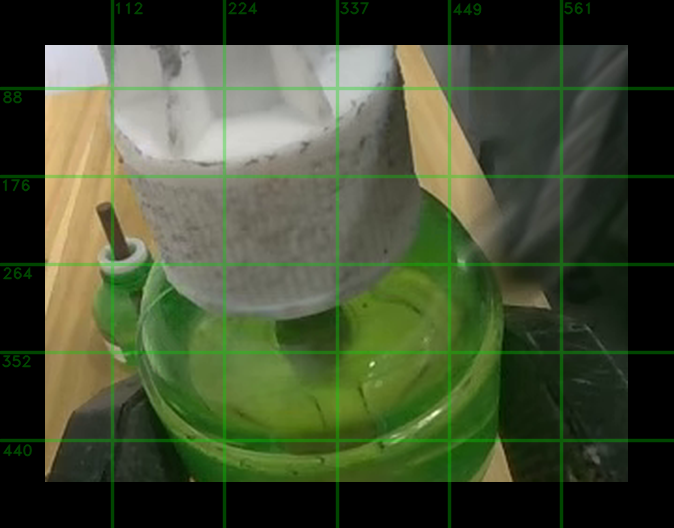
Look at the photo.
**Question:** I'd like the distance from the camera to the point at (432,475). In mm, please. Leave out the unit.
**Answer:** 80

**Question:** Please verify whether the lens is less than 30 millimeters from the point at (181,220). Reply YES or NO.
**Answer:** NO

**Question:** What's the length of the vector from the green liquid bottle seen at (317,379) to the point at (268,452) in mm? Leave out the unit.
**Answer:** 9

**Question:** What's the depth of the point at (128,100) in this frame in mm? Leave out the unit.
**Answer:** 61

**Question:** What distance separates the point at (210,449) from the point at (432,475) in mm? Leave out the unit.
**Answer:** 24

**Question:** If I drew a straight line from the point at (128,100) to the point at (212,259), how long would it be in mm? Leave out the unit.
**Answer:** 15

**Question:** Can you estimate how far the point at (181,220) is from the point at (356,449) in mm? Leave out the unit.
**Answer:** 29

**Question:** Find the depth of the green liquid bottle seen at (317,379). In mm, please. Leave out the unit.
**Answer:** 73

